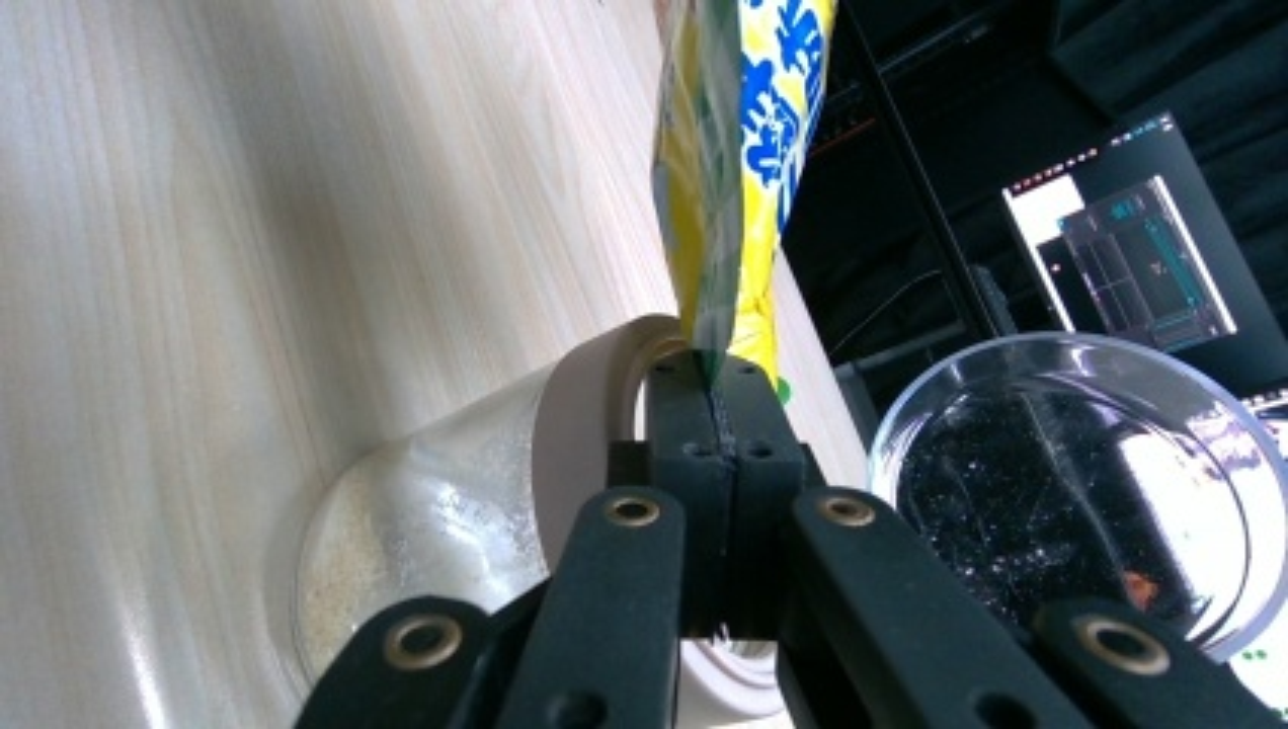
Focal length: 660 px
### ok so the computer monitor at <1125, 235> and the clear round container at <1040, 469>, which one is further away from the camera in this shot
computer monitor

